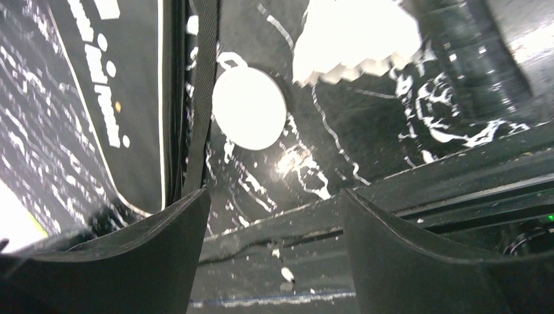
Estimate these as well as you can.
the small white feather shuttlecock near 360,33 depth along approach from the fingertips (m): 0.04
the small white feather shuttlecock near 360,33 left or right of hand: right
